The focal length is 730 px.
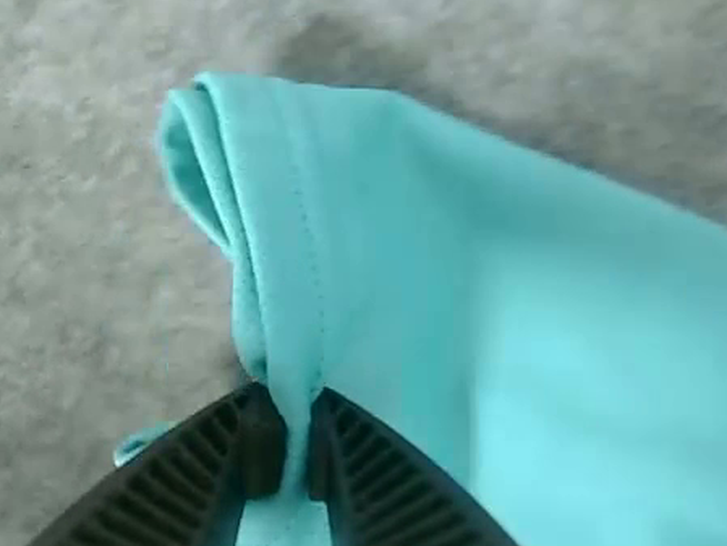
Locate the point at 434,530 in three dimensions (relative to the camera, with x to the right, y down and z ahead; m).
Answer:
(0.009, 0.033, 0.094)

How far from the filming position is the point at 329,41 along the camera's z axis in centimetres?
16.5

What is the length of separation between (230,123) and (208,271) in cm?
5.5

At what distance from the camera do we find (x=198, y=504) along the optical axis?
98mm

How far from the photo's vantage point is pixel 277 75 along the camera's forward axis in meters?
0.17

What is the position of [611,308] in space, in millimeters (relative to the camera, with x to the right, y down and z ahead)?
(54, 8, 162)

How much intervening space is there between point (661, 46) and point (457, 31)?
0.04 meters

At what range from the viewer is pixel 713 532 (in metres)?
0.17

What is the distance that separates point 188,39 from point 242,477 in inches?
4.05

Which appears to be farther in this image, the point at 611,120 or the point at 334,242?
the point at 611,120

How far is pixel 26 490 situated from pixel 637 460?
157 mm

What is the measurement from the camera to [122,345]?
0.18 m

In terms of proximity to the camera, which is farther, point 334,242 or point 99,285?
point 99,285

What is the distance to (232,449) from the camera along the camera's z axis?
0.11 m

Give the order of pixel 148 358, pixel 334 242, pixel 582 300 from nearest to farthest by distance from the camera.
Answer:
pixel 334 242
pixel 582 300
pixel 148 358

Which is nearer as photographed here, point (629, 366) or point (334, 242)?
point (334, 242)

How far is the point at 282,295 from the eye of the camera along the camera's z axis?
13.5 centimetres

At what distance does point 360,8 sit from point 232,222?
0.06 meters

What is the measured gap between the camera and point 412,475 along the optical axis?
10.5cm

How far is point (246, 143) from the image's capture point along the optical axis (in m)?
0.13

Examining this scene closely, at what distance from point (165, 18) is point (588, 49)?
0.310 ft

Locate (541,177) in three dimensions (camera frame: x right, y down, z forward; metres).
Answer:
(0.038, -0.020, 0.158)

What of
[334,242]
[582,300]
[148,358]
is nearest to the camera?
[334,242]
